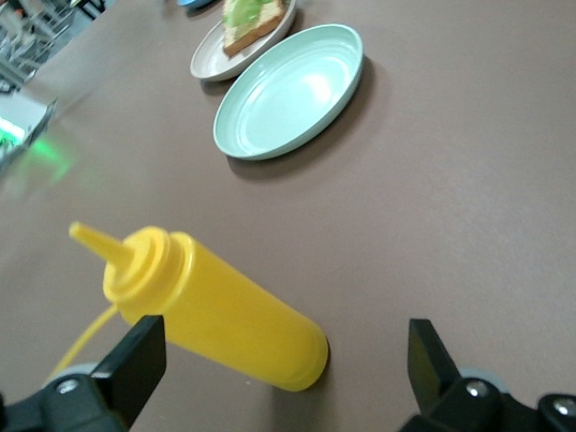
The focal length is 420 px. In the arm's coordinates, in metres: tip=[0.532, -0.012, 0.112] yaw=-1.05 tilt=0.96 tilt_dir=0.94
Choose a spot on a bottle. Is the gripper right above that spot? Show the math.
Bottle: pixel (219, 309)
Going straight down, the gripper lands at: (401, 393)
Gap right in the picture ≈ -0.042 m
Gap up in the picture ≈ 0.019 m
Picture right, in the arm's axes = (cos(yaw), sin(yaw)) = (cos(-1.05), sin(-1.05)) = (0.498, -0.867)
Picture up, in the arm's axes = (-sin(yaw), cos(yaw)) = (0.867, 0.498)
Move = gap right · picture right + gap up · picture up = -0.042 · (0.498, -0.867) + 0.019 · (0.867, 0.498) = (-0.004, 0.046) m
New position = tip + move = (0.532, -0.012) + (-0.004, 0.046) = (0.528, 0.034) m
Length of the move = √((-0.004)² + 0.046²) = 0.046 m
Lined up (within 0.02 m)? 0.046 ≥ 0.02, so no
